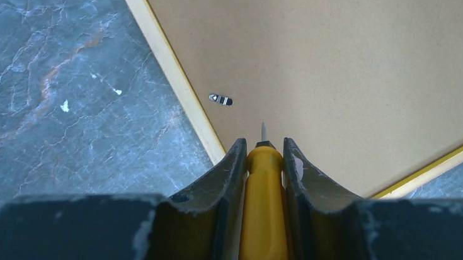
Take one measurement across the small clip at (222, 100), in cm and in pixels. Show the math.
Physical size ≈ 2.4 cm
Opposite edges: (209, 96), (232, 103)
Apparent size = √((232 − 209)² + (103 − 96)²) = 24 px
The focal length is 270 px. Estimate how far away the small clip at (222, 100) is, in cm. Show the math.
Distance from the camera = focal length × physical size ÷ apparent size = 270 × 2.4 ÷ 24 = 27.0 cm
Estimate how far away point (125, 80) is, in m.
0.256
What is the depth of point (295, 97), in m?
0.285
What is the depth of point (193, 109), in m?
0.269
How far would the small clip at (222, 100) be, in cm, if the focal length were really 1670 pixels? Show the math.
Distance from the camera = focal length × physical size ÷ apparent size = 1670 × 2.4 ÷ 24 = 167.0 cm
